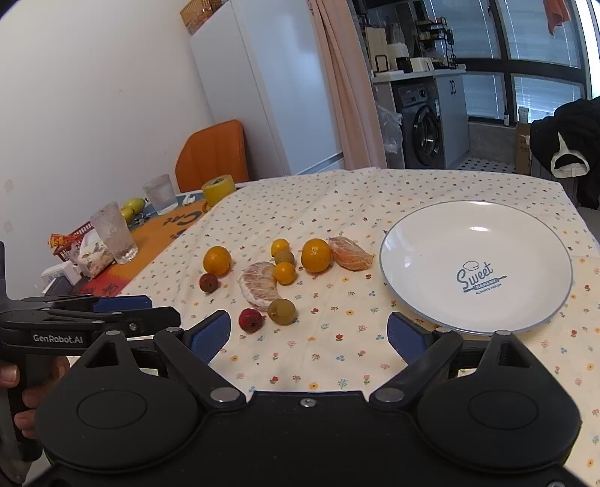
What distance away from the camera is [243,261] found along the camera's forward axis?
0.40 meters

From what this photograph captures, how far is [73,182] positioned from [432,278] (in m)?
1.42

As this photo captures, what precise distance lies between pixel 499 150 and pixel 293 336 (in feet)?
9.05

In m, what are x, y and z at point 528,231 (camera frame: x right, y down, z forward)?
(0.251, -0.018, 0.246)

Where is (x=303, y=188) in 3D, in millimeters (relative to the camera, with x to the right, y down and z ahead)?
(-10, -125, 578)

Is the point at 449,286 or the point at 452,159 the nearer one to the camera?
the point at 449,286

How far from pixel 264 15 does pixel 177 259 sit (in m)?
1.02

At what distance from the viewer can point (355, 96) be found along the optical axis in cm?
115.2

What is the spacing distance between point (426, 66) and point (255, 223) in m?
1.89

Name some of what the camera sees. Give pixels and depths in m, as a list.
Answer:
- floral-cloth bench (337, 210): 0.457 m

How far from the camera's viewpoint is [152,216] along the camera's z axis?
0.74 meters

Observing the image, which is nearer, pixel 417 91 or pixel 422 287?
pixel 422 287

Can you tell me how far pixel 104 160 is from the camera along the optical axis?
3.324ft

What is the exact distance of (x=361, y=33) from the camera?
1.26 metres

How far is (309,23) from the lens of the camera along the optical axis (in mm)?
953

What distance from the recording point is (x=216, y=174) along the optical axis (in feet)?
4.01

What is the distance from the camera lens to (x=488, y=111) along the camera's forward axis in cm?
204.4

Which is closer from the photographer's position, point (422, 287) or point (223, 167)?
point (422, 287)
